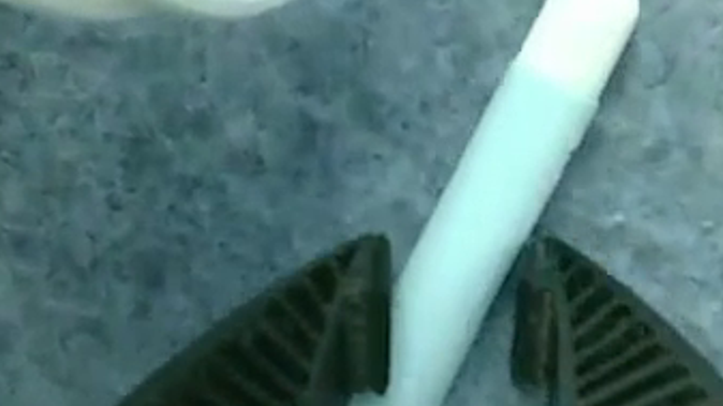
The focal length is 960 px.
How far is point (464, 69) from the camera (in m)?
0.13
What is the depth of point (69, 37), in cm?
13.8
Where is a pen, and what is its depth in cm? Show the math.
Position in the image: (490, 194)
Opposite edges: (410, 256), (492, 299)
Size in the image = √((492 − 410)² + (299 − 256)²) = 93 px
True size ≈ 1.2 cm
Distance from the camera = focal length × true size ÷ size in the image = 960 × 1.2 ÷ 93 = 12.4 cm
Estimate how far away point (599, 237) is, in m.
0.12
